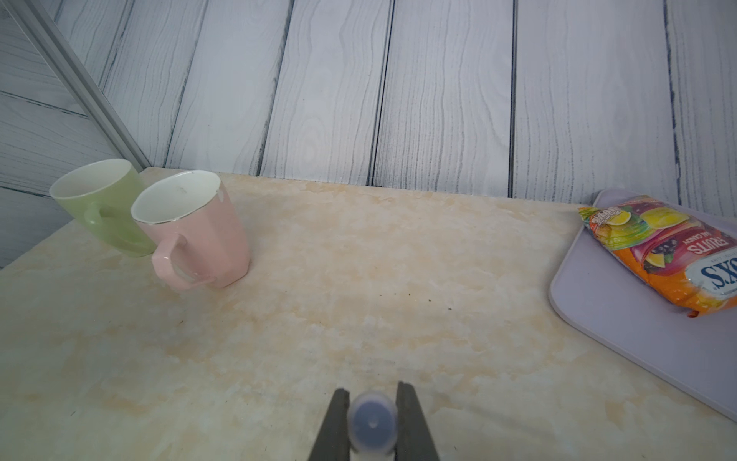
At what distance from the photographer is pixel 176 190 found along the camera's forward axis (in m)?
0.270

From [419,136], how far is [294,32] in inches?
8.56

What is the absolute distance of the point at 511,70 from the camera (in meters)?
0.323

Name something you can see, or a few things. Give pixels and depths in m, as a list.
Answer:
- lilac lipstick [372,425]: 0.073 m
- candy bag [670,256]: 0.265 m

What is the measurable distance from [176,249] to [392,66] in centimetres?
32.9

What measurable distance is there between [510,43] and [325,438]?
41.1 centimetres

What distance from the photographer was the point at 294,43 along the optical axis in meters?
0.362

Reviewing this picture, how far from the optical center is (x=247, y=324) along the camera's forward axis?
0.275m

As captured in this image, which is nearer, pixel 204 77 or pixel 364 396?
pixel 364 396

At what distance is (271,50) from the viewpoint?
0.372 m

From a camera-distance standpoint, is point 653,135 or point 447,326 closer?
point 447,326

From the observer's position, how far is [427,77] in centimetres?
34.6

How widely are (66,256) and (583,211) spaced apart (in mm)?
692

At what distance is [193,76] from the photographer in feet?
1.352

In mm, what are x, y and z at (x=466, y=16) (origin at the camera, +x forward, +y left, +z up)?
(310, -122, 257)

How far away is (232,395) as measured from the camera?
23.1 cm

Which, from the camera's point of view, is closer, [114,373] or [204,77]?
[114,373]

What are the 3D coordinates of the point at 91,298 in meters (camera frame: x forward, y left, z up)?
(0.310, 0.329, -0.058)
